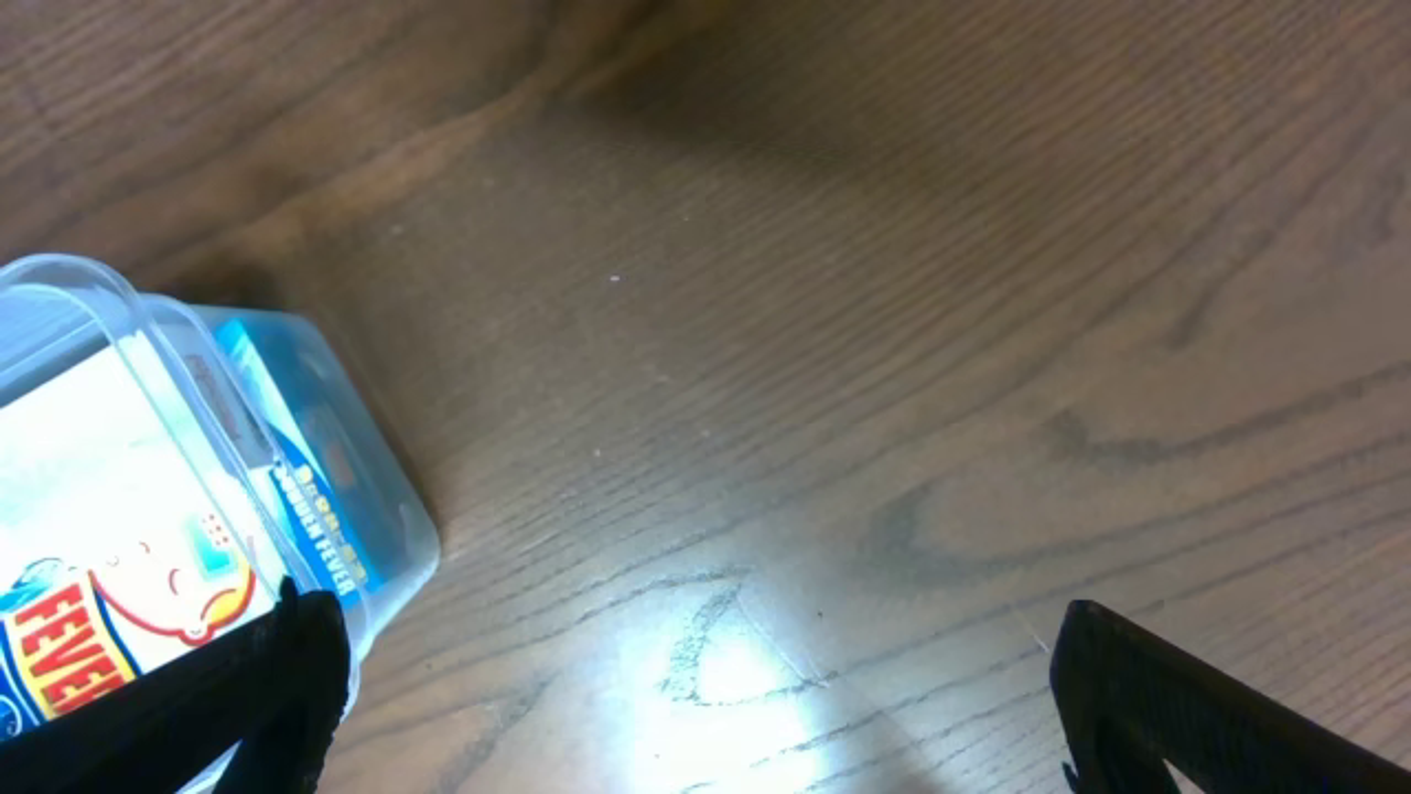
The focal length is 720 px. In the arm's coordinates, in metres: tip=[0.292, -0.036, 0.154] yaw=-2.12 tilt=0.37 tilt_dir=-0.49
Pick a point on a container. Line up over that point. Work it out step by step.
Container: pixel (203, 481)
Going straight down, the gripper lands at: (712, 462)
Gap right in the picture ≈ -0.139 m
Gap up in the picture ≈ 0.004 m
Picture right, in the arm's axes = (cos(yaw), sin(yaw)) = (cos(-2.12), sin(-2.12)) = (-0.522, -0.853)
Picture up, in the arm's axes = (-sin(yaw), cos(yaw)) = (0.853, -0.522)
Move = gap right × picture right + gap up × picture up = -0.139 × (-0.522, -0.853) + 0.004 × (0.853, -0.522) = (0.076, 0.116) m
Goal = tip + move = (0.292, -0.036) + (0.076, 0.116) = (0.368, 0.080) m
Distance to move = √(0.076² + 0.116²) = 0.139 m
Already lined up (within 0.02 m)? 0.139 ≥ 0.02, so no
